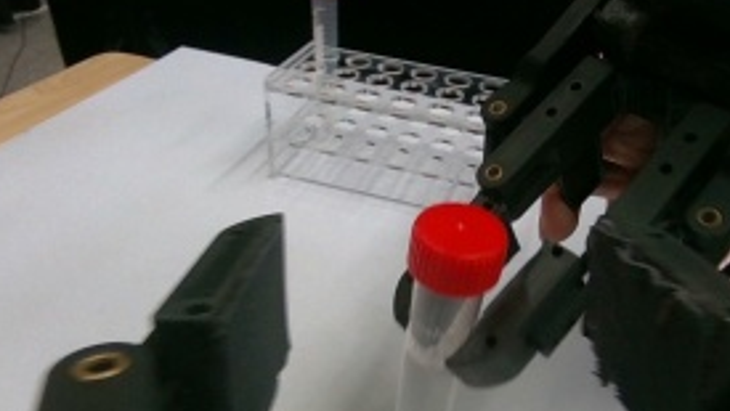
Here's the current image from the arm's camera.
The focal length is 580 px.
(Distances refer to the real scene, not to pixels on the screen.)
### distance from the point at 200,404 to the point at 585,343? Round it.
27 cm

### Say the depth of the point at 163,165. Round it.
42 cm

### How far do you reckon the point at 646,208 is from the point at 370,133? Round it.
25 cm

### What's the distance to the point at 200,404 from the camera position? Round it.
8 cm

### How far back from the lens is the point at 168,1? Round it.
137 cm

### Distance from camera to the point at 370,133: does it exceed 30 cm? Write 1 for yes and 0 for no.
1

